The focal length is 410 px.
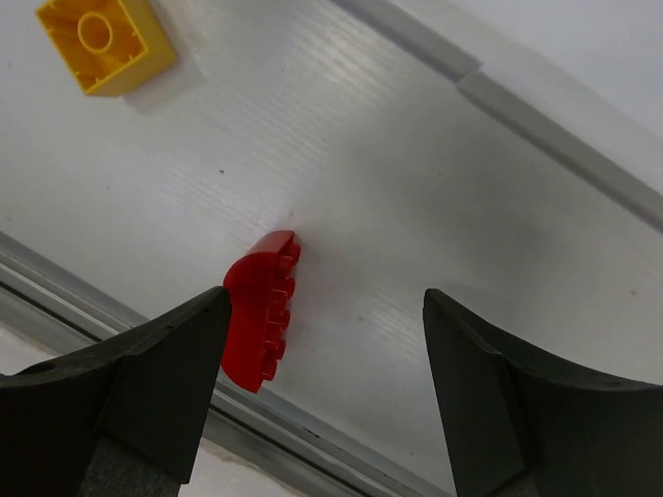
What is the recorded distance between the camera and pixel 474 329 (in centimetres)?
10.1

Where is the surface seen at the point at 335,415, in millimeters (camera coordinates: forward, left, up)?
(205, 3, -86)

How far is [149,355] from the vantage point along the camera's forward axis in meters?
0.088

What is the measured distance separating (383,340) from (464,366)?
9.3 centimetres

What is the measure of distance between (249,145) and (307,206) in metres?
0.035

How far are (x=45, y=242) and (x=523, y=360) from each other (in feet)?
0.704

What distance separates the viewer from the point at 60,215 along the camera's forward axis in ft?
0.622

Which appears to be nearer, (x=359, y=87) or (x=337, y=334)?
(x=359, y=87)

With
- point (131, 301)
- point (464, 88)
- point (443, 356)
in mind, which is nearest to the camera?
point (443, 356)

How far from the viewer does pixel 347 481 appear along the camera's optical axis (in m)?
0.220

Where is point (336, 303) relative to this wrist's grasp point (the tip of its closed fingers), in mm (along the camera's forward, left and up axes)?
(37, -4, -8)

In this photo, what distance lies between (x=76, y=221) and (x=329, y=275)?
0.122m

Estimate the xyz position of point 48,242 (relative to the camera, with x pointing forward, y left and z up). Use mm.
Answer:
(195, 142, 1)

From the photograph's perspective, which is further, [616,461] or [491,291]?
[491,291]

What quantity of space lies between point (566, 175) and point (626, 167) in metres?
0.021

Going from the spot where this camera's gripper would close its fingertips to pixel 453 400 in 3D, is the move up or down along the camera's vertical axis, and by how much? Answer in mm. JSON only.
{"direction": "down", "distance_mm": 23}

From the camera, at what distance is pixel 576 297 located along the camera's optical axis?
17.2 cm

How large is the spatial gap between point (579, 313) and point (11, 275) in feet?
0.895

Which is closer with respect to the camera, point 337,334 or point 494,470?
point 494,470

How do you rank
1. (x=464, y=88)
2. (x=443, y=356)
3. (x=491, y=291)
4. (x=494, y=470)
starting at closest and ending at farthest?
(x=494, y=470)
(x=443, y=356)
(x=464, y=88)
(x=491, y=291)

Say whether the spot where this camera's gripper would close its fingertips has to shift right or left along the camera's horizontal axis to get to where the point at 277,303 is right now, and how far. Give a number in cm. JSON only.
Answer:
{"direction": "left", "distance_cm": 1.9}

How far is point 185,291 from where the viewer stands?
194 millimetres

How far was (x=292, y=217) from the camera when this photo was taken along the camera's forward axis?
0.578ft

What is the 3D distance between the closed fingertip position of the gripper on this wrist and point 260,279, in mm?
25

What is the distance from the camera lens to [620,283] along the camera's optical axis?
0.168 metres

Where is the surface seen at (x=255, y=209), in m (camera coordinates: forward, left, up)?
(0.177, 0.037, 0.016)

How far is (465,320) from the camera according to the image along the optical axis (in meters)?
0.107
